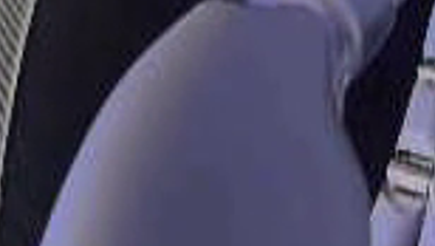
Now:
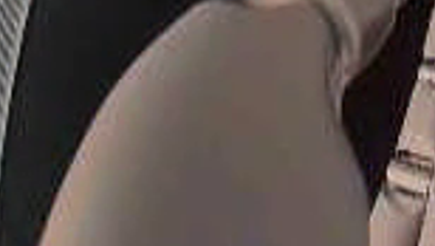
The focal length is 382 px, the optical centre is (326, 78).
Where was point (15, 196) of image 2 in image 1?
[17, 196]
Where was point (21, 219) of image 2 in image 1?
[23, 218]
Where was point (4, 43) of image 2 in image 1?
[9, 40]
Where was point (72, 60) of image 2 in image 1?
[75, 60]
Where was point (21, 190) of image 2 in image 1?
[23, 190]
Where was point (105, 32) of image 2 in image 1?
[110, 33]
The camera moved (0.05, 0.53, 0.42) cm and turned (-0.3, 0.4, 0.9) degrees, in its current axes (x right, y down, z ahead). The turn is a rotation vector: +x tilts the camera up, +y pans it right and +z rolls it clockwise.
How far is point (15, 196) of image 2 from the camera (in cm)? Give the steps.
In image 1: (17, 196)
Lens distortion: too large to triangulate
Depth ≈ 88.1 cm
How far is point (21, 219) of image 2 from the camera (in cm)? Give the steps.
In image 1: (23, 218)
Lens distortion: too large to triangulate
Depth ≈ 85.6 cm
